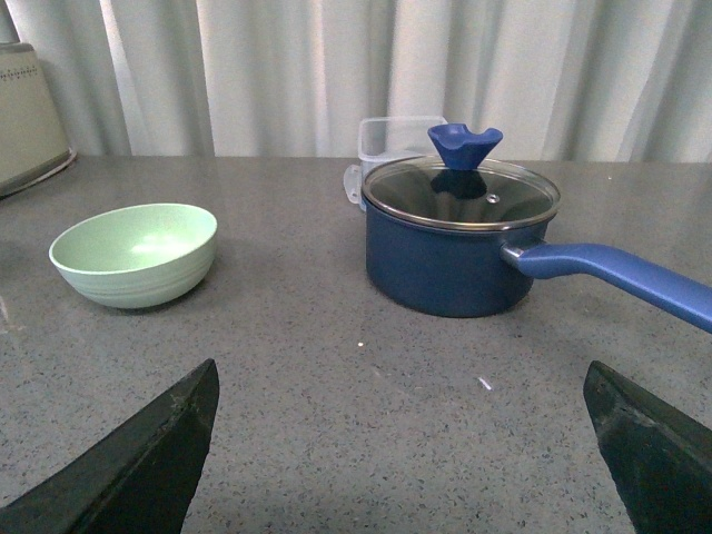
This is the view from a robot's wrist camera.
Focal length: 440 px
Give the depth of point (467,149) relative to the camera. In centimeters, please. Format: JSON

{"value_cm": 35.7}

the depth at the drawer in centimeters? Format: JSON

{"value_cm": null}

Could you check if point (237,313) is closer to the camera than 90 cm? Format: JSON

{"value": true}

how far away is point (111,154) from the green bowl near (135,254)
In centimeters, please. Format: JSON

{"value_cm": 49.0}

